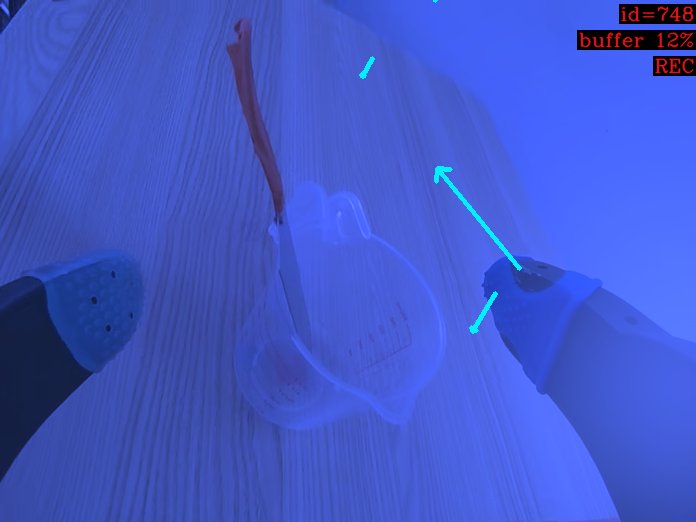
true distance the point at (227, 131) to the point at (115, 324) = 28.5 cm.
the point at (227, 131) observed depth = 35.0 cm.
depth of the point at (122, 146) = 28.5 cm.
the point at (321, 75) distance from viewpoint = 48.9 cm.
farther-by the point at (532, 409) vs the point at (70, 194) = 11.5 cm.
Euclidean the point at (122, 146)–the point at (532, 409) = 37.9 cm.
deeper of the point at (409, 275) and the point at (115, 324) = The point at (409, 275).
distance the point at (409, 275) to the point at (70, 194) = 20.3 cm.
